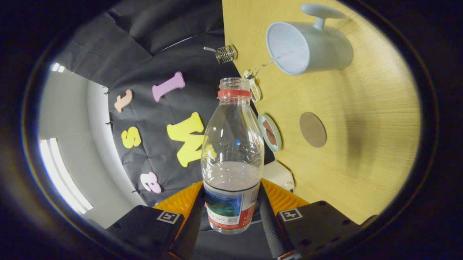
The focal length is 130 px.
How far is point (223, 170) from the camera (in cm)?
10.2
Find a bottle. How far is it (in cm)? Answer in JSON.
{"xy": [233, 147], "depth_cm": 10.2}
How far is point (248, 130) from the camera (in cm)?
10.5
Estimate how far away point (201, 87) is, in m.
0.818
